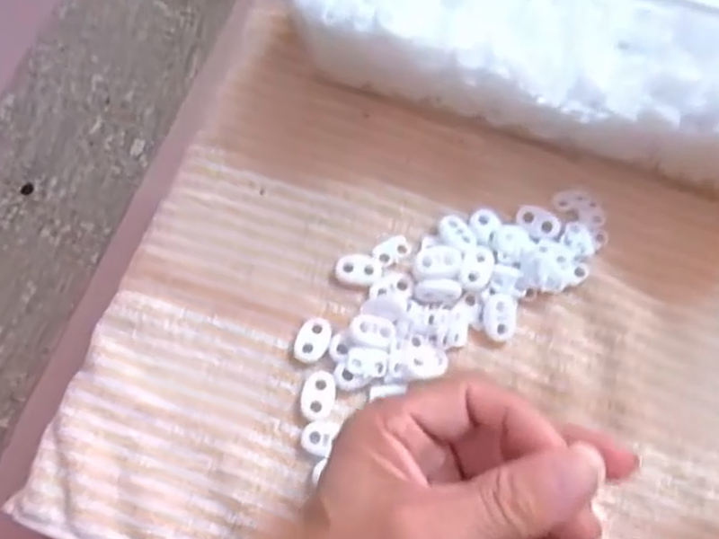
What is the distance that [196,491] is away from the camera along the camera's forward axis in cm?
30.0

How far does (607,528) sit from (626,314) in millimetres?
98

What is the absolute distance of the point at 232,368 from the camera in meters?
0.319

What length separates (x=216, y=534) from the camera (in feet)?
0.971

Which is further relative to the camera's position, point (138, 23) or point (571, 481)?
point (138, 23)

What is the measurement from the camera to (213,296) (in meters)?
0.335

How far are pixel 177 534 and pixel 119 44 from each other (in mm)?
896

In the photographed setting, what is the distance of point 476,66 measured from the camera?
0.307 metres

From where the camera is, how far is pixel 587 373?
317 mm

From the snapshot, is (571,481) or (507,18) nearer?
(571,481)

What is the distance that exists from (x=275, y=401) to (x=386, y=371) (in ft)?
0.175

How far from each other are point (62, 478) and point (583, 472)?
0.733 ft

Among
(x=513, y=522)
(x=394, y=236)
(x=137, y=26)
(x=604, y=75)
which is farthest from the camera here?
(x=137, y=26)

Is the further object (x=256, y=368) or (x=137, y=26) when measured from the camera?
(x=137, y=26)

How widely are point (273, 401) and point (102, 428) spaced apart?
7.9 centimetres

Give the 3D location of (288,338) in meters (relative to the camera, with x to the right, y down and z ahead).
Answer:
(-0.034, 0.033, 0.325)

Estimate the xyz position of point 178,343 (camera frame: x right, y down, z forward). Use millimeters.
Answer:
(-87, 36, 324)

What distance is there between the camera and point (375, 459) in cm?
23.0

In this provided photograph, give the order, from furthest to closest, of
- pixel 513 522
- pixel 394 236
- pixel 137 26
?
pixel 137 26 > pixel 394 236 > pixel 513 522

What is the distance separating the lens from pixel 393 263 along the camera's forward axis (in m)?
0.334

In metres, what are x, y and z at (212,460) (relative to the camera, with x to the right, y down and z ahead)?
(-0.066, 0.086, 0.305)

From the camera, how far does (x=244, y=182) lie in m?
0.352

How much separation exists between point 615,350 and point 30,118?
90.7cm
